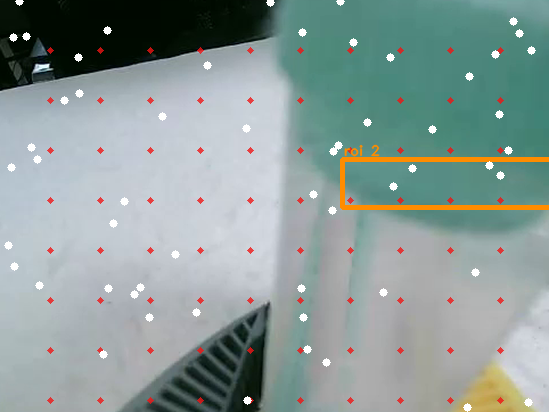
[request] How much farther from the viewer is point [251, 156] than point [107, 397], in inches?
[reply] 4.6
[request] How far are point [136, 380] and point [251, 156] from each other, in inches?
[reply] 6.6
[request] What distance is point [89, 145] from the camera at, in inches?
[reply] 14.7
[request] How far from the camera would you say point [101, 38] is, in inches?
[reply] 22.9
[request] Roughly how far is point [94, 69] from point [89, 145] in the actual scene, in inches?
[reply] 10.8
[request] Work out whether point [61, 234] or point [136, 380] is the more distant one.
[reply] point [61, 234]
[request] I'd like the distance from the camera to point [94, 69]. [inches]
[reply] 24.0
